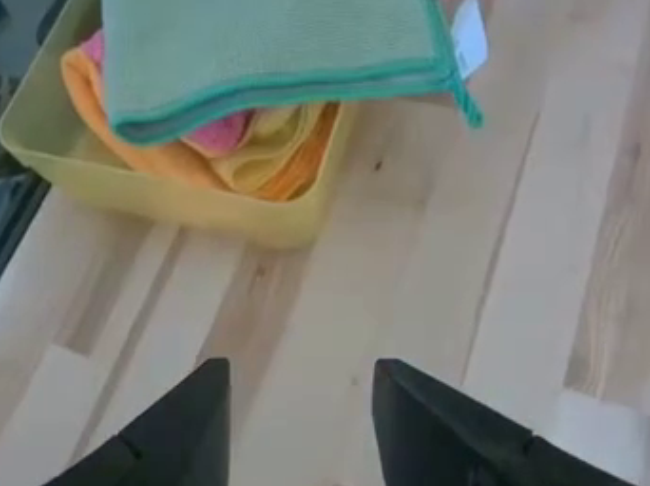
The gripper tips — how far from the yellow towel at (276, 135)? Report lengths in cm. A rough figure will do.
Approximately 24 centimeters.
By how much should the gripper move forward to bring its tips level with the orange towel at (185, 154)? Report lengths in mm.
Close to 251 millimeters.
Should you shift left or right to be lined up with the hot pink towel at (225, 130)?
Confirmed: left.
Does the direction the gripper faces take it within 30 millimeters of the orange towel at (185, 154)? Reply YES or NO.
NO
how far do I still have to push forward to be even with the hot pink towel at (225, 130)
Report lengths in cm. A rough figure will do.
Roughly 23 centimeters.
